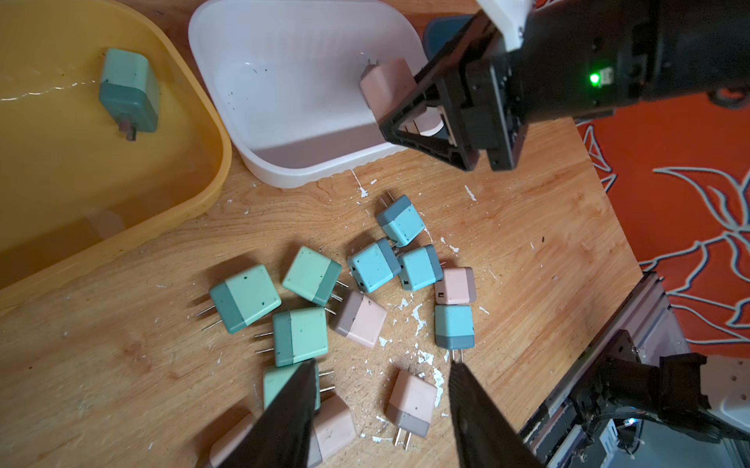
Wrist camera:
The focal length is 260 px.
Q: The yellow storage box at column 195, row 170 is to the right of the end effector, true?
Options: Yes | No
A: No
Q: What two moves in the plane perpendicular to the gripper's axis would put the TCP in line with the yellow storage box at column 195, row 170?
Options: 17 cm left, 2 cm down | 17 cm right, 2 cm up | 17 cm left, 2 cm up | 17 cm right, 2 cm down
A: 17 cm left, 2 cm up
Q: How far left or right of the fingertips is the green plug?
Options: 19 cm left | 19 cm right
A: 19 cm left
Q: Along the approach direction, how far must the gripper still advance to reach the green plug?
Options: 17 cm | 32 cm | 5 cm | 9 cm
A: 17 cm
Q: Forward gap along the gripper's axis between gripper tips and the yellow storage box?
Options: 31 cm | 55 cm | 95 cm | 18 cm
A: 18 cm
